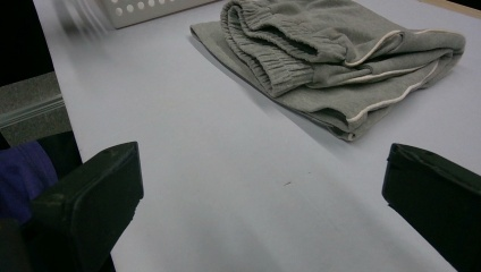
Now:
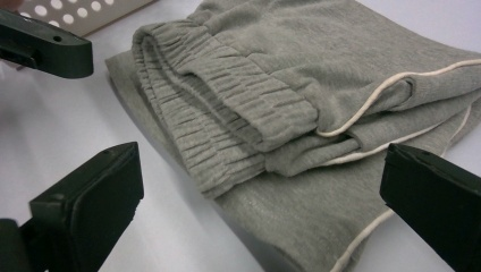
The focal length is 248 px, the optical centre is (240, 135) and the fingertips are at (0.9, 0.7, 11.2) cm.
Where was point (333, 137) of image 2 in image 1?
[354, 67]
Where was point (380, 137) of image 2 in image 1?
[383, 67]
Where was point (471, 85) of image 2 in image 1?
[437, 43]
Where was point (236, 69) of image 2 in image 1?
[294, 26]
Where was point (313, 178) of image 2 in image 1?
[341, 92]
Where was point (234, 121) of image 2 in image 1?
[294, 50]
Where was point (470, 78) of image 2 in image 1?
[436, 38]
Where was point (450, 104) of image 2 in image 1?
[425, 55]
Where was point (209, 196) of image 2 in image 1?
[278, 89]
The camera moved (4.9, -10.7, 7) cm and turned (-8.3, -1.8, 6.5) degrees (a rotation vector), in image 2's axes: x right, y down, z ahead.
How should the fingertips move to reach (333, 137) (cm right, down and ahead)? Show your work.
Same point in image 1: (354, 67)
Lens distortion: small
Corrected for the turn = (354, 67) rotated by (8.3, 1.8, -6.5) degrees = (359, 11)
Shift in y = 11 - 137 = -126 px
Pixels from centre = 11 - 135 = -124 px
Depth = (focal length · move down - pixels from centre · move ahead) / shift = (248 · (-10.7) - (-124) · 7) / (-126) = (-2653.6 - (-868)) / (-126) = -1785.6 / (-126) = 14.2 cm
Right of the camera = (x - centre x) · depth / focal length = (333 - 240) · 14.2 / 248 = 5.3 cm
Down from the camera = (y - centre y) · depth / focal length = (137 - 135) · 14.2 / 248 = 0.1 cm
Offset = (right, down, depth) - fingertips = (5.3, 0.1, 14.2) - (0.9, 0.7, 11.2) = (4.4, -0.6, 3.0) cm
Is that point where the fingertips would close? no
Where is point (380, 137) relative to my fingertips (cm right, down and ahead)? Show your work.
Same point in image 1: (383, 67)
Lens distortion: small
Corrected for the turn = (383, 67) rotated by (8.3, 1.8, -6.5) degrees = (391, 7)
Shift in y = 7 - 137 = -130 px
Pixels from centre = 7 - 135 = -128 px
Depth = (focal length · move down - pixels from centre · move ahead) / shift = (248 · (-10.7) - (-128) · 7) / (-130) = (-2653.6 - (-896)) / (-130) = -1757.6 / (-130) = 13.5 cm
Right of the camera = (x - centre x) · depth / focal length = (380 - 240) · 13.5 / 248 = 7.6 cm
Down from the camera = (y - centre y) · depth / focal length = (137 - 135) · 13.5 / 248 = 0.1 cm
Offset = (right, down, depth) - fingertips = (7.6, 0.1, 13.5) - (0.9, 0.7, 11.2) = (6.7, -0.6, 2.3) cm
Is that point where the fingertips would close? no
